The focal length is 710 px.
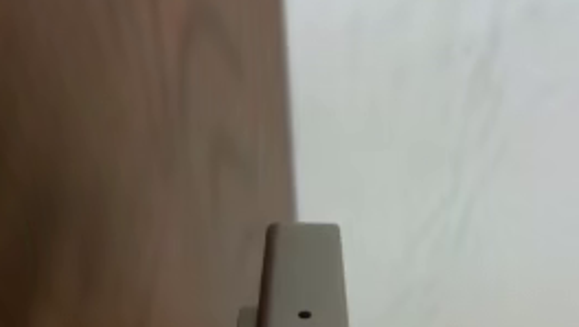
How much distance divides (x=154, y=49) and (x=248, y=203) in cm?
22.7

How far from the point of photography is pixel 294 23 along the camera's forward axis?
20.15 inches

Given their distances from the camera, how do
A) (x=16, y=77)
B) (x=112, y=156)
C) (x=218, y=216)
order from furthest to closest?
(x=218, y=216) > (x=112, y=156) > (x=16, y=77)

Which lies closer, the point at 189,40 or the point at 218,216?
the point at 189,40

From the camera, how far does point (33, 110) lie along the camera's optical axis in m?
0.288

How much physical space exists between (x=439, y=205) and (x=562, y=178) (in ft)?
0.372

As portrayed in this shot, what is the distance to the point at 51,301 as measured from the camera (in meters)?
0.342

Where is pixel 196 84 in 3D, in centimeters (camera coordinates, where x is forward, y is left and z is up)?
(41.4, 5.3, 4.4)

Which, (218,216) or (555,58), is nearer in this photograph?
(555,58)

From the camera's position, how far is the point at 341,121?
22.50 inches

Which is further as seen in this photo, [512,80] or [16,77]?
[512,80]

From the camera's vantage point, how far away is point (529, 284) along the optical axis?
62.1cm

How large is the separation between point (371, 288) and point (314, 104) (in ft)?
0.883

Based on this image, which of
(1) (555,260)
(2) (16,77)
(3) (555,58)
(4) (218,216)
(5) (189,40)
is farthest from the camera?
(1) (555,260)

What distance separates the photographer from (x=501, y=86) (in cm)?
47.0

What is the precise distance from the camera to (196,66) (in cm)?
40.7

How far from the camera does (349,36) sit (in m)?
0.496

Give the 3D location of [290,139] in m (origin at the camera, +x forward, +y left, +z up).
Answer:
(0.611, -0.001, 0.019)

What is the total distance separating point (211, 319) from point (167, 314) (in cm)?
9.5

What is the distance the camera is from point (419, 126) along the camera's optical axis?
20.96 inches

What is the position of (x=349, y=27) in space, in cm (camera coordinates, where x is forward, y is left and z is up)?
(48.9, -4.1, 9.0)

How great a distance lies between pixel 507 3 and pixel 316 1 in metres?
0.127

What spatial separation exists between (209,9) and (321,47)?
0.432 ft
